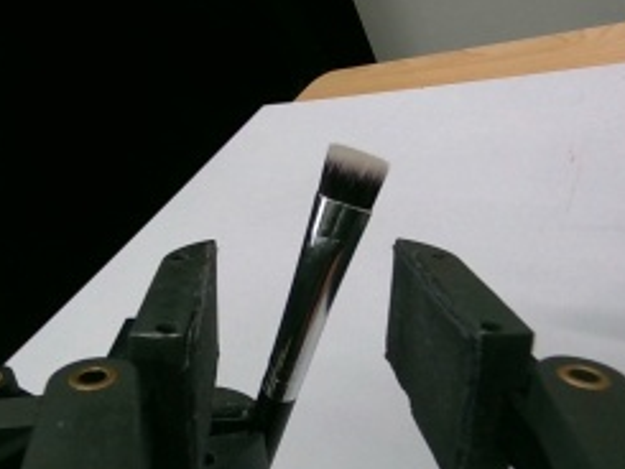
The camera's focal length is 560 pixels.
Prompt: How far back from the lens is pixel x=468, y=299?
A) 81 mm
B) 41 mm
Response: A)

Prompt: Would you say pixel x=363, y=47 or pixel x=368, y=166 is farther from the camera?
A) pixel x=368, y=166
B) pixel x=363, y=47
Response: B)

Prompt: What distance separates pixel x=593, y=179 from the camera?
A) 311 mm
B) 1904 mm
C) 569 mm
D) 1040 mm
Response: A)

Prompt: In this image, which is closer: pixel x=514, y=340 or pixel x=496, y=82?
A) pixel x=496, y=82
B) pixel x=514, y=340
Response: B)

Prompt: What's the camera depth reading for pixel x=463, y=179?
A) 791 mm
B) 362 mm
Response: B)

